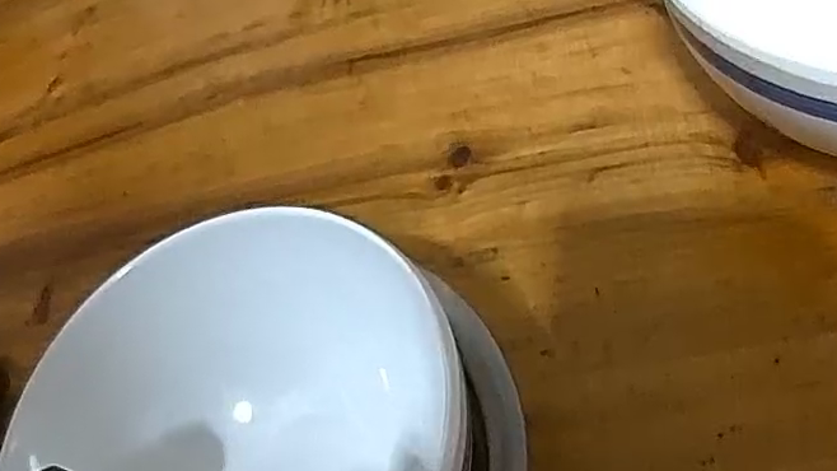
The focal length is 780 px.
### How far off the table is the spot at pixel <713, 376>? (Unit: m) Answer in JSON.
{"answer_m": 0.00}

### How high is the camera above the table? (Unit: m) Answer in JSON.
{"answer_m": 0.17}

